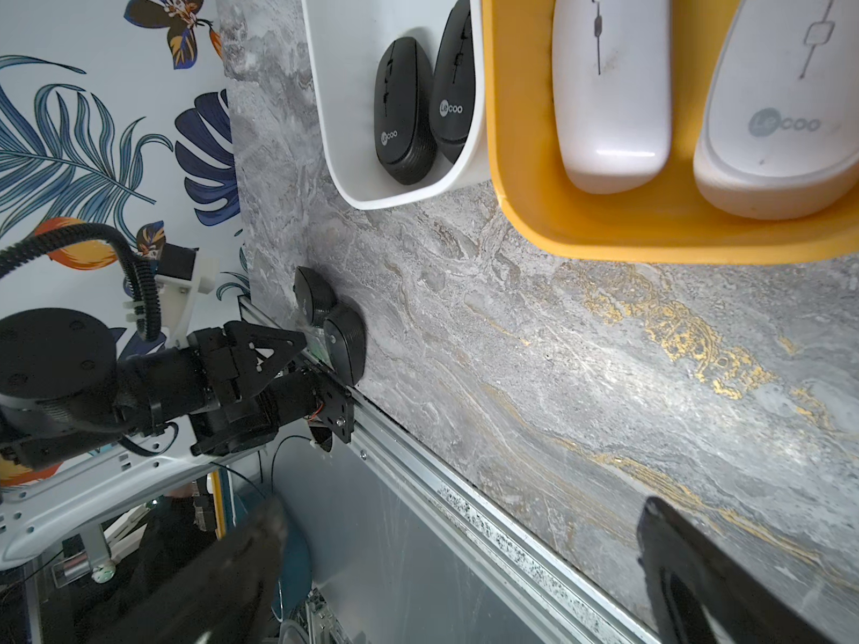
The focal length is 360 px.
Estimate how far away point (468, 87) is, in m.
0.219
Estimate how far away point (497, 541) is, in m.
0.334
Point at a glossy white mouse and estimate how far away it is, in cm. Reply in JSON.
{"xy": [612, 36], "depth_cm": 16.4}
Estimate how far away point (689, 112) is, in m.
0.177
